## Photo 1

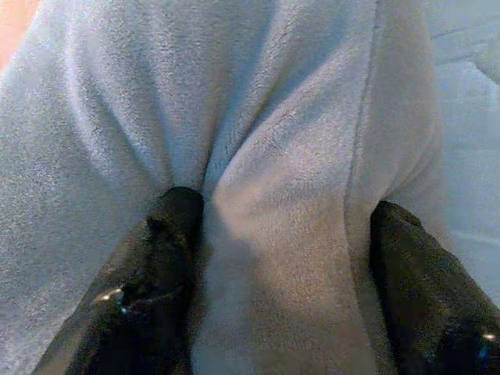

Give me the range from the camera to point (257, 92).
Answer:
roughly 88 millimeters
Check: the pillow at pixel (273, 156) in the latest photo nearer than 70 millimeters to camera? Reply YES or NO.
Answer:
NO
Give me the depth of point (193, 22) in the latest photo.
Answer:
roughly 80 millimeters
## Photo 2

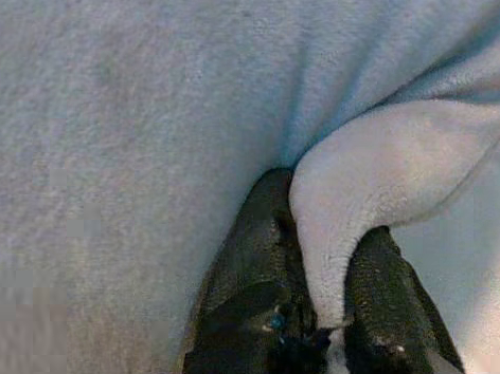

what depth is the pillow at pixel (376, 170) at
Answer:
roughly 80 millimeters
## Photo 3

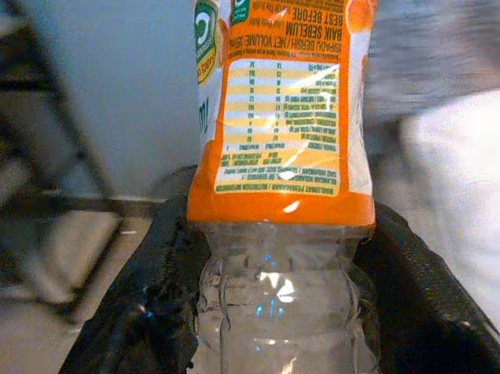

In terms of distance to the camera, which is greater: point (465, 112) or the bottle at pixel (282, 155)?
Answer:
point (465, 112)
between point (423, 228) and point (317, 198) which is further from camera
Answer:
point (423, 228)
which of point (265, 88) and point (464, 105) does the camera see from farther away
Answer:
point (464, 105)
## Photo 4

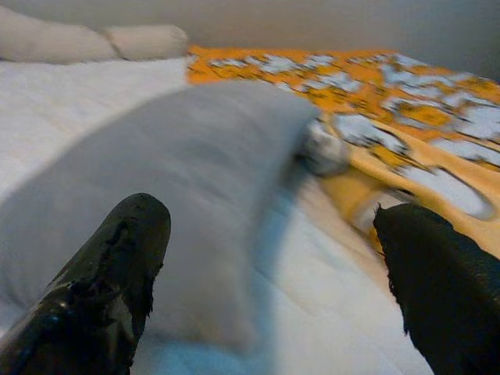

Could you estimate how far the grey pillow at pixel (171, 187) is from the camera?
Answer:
roughly 206 millimeters
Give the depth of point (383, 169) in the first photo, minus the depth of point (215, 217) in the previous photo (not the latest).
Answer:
23 millimeters
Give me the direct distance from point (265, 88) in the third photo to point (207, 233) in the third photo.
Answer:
roughly 34 millimeters
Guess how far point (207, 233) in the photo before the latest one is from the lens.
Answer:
roughly 71 millimeters
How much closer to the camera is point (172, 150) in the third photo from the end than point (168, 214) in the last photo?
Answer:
35 millimeters
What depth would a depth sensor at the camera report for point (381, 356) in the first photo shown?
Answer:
roughly 73 millimeters
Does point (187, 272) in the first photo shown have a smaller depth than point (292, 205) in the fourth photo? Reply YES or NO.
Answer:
YES
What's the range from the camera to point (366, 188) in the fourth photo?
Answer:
roughly 368 millimeters
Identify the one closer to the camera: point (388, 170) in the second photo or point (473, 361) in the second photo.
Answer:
point (388, 170) in the second photo
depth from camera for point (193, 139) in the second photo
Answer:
roughly 70 millimeters
